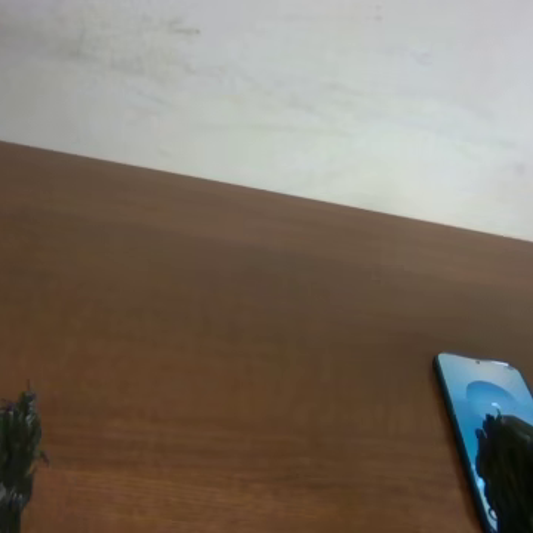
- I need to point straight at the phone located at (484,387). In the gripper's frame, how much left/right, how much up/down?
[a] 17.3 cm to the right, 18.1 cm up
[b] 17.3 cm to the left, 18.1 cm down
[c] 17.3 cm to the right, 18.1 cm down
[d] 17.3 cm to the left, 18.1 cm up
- c
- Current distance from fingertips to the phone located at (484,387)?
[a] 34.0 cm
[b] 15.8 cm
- a
